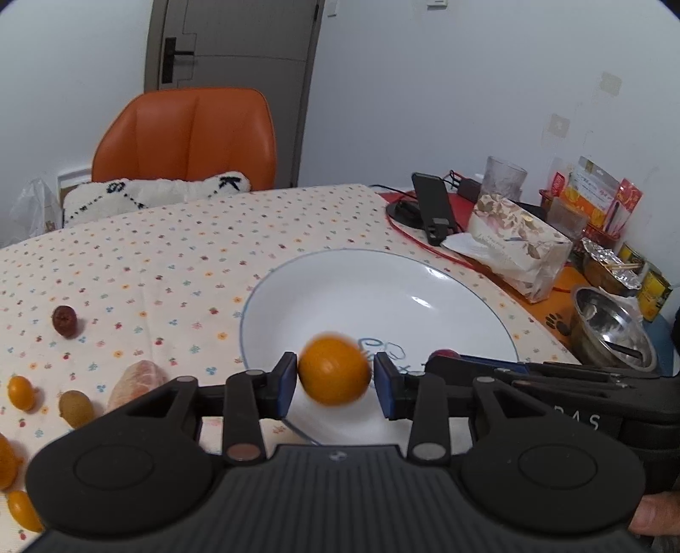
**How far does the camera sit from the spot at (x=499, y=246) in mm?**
353 mm

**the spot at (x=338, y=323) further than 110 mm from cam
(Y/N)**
Y

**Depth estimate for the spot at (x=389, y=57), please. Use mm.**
982 mm

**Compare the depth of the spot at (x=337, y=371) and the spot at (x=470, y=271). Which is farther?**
The spot at (x=470, y=271)

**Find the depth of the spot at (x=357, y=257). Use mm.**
286 mm

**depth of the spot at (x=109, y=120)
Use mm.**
1039 mm

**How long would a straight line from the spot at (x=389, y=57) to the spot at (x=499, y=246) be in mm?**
1041 mm

